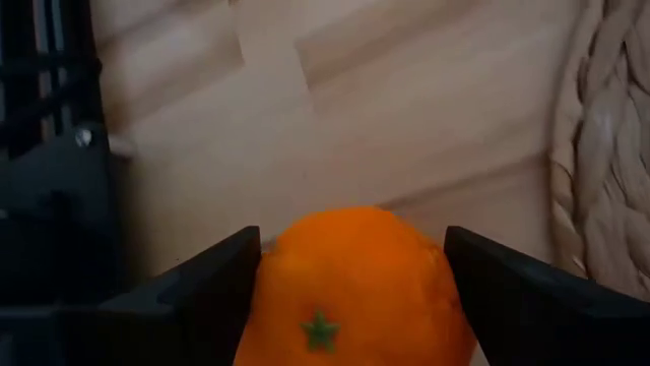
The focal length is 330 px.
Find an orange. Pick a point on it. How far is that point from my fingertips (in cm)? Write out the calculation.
Where the fingertips would meet: pixel (357, 243), depth ≈ 11.0 cm
Orange: pixel (349, 285), depth ≈ 8.0 cm
Forward = object depth - fingertip depth = 8.0 - 11.0 = -3.0 cm
Right of the fingertips ≈ -0.5 cm
Down from the fingertips ≈ 0.5 cm
Total distance = sqrt(forward^2 + right^2 + down^2) = sqrt((-3.0)^2 + (-0.5)^2 + 0.5^2) = 3.1 cm
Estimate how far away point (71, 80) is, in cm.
17.7
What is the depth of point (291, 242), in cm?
9.1
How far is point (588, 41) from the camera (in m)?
0.114
